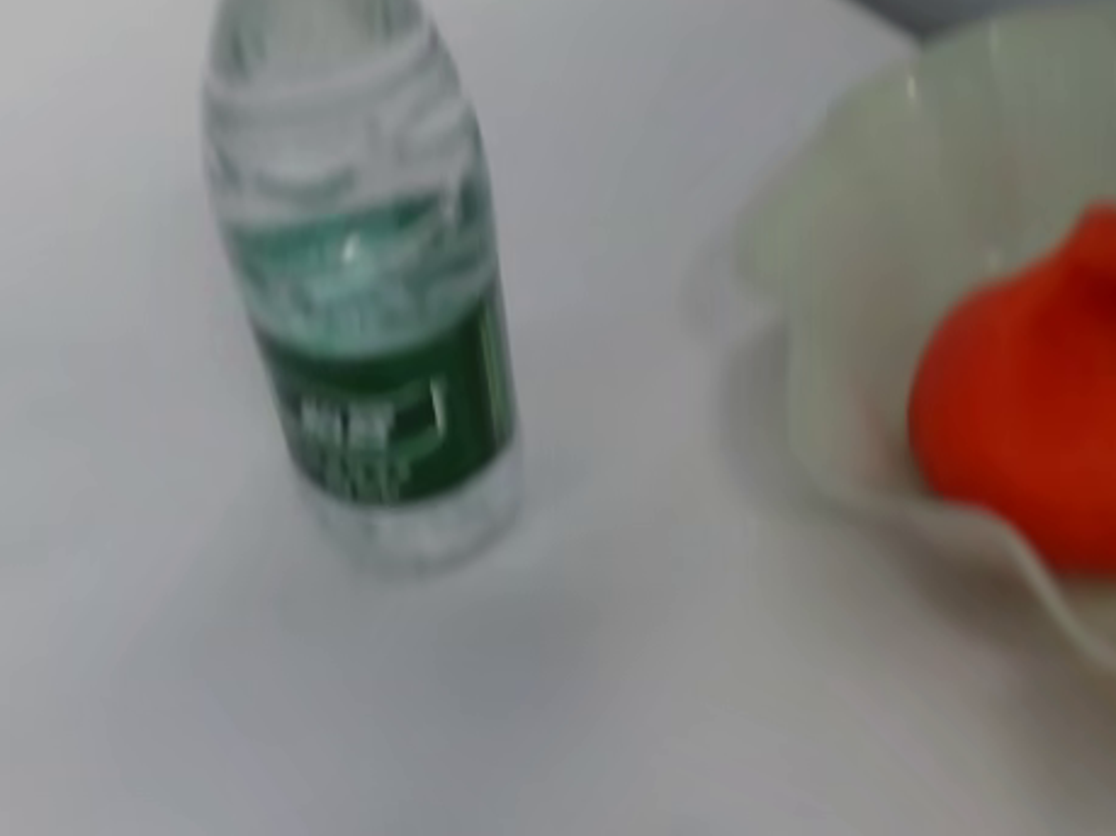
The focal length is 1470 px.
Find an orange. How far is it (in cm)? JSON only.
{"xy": [1097, 416], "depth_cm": 33.5}
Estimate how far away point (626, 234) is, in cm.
45.5
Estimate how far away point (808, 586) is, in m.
0.37
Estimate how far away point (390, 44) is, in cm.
28.3
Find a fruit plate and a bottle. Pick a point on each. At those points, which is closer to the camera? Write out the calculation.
Fruit plate: at (832, 270), depth ≈ 38.3 cm
Bottle: at (363, 290), depth ≈ 30.7 cm
Comparison: 30.7 < 38.3
Closer to the camera: bottle
